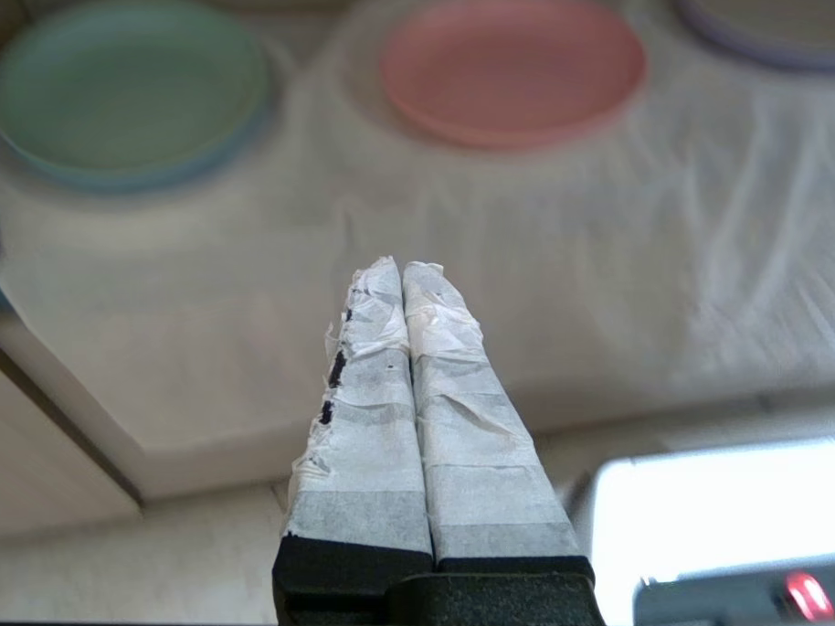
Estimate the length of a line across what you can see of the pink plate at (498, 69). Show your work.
True size ≈ 19.9 cm
Edges: (382, 74), (645, 63)
Size in pixels = √((645 - 382)² + (74 - 63)²) = 263 px
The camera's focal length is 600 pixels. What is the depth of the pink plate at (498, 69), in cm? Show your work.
Distance from the camera = focal length × true size / size in pixels = 600 × 19.9 / 263 = 45.4 cm
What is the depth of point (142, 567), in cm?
73.1
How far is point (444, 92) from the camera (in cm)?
46.1
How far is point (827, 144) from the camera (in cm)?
44.3
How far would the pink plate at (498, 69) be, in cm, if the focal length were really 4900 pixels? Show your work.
Distance from the camera = focal length × true size / size in pixels = 4900 × 19.9 / 263 = 370.8 cm
